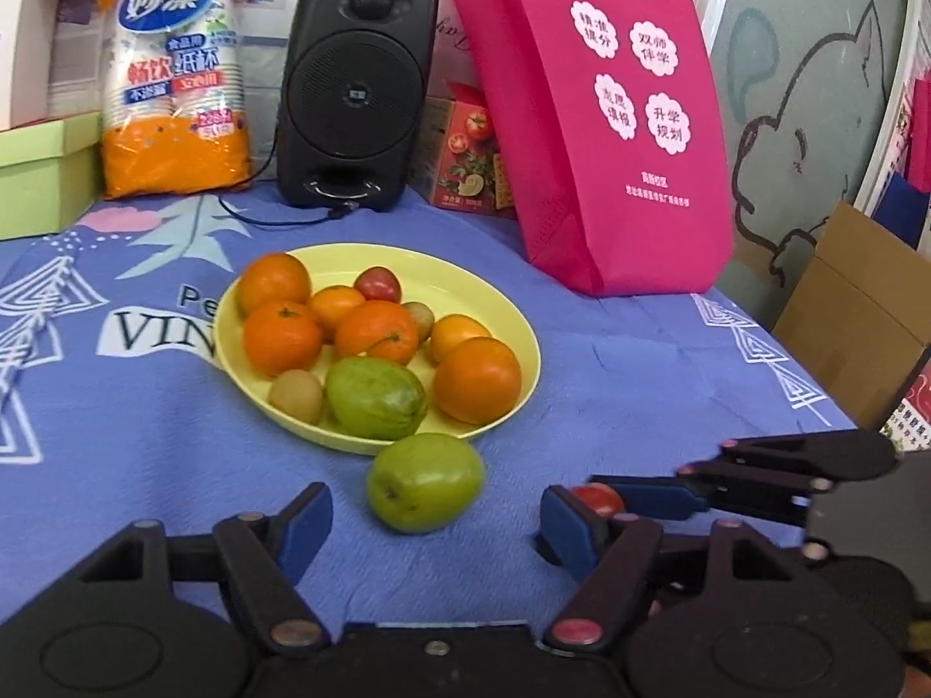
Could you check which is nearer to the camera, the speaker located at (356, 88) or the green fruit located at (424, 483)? The green fruit.
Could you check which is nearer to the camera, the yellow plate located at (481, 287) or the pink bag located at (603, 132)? The yellow plate.
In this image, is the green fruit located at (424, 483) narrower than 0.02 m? Nope.
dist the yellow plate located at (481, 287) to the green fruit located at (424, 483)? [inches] 7.2 in.
